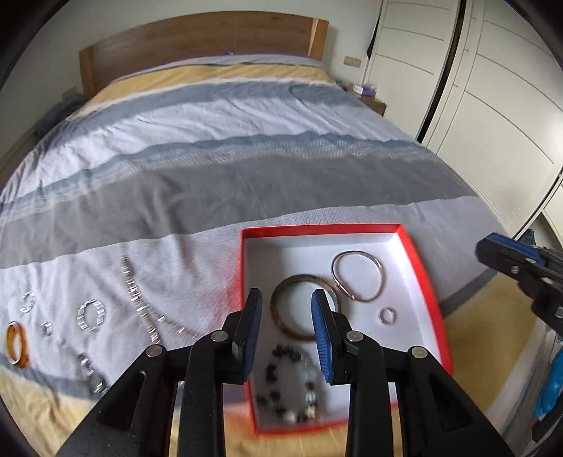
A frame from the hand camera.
how far is it the striped bedspread located at (246, 148) to the surface at (196, 76)
(Unit: millimetres) Leave out the unit.
=> 866
Where in the image do you see a small nightstand, and how far from the camera (in millimetres)?
=> (373, 102), 1342 millimetres
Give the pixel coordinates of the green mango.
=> Not visible.
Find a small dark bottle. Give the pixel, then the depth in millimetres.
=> Not in this picture.
